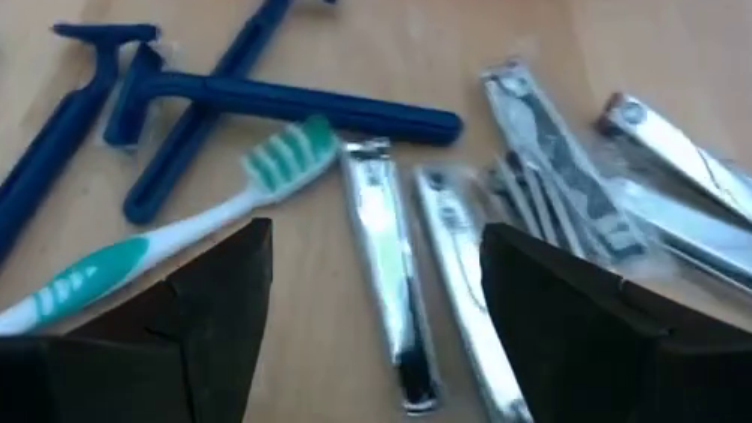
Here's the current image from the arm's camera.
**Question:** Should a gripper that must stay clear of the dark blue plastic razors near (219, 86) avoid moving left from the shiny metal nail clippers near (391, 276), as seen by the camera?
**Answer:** yes

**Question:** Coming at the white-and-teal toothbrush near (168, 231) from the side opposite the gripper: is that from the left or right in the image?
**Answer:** left

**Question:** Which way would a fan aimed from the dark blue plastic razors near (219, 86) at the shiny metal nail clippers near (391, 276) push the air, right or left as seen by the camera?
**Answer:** right

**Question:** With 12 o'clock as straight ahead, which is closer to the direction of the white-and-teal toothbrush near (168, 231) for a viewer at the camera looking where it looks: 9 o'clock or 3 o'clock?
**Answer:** 9 o'clock

